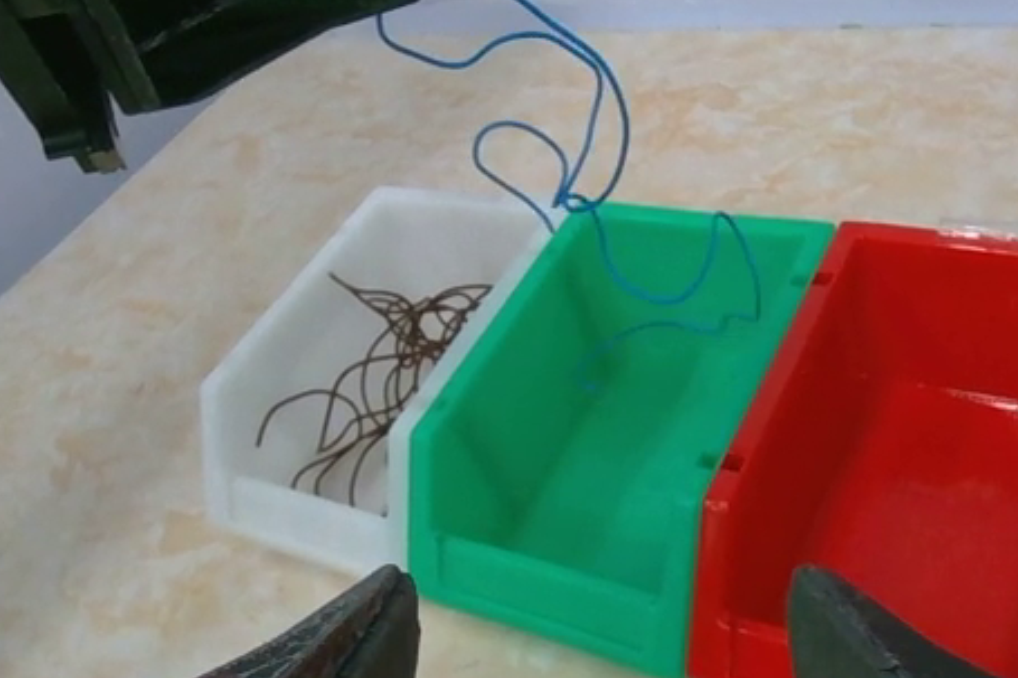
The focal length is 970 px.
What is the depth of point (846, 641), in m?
0.11
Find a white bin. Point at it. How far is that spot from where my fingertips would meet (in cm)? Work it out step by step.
Where the fingertips would meet: pixel (605, 584), depth ≈ 14.9 cm
White bin: pixel (423, 240), depth ≈ 48.4 cm
Forward = object depth - fingertip depth = 48.4 - 14.9 = 33.5 cm
Right of the fingertips ≈ -10.0 cm
Down from the fingertips ≈ -12.5 cm
Total distance = √(forward² + right² + down²) = √(33.5² + (-10.0)² + (-12.5)²) = 37.1 cm
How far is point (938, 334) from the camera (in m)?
0.39
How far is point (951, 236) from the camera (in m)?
0.35
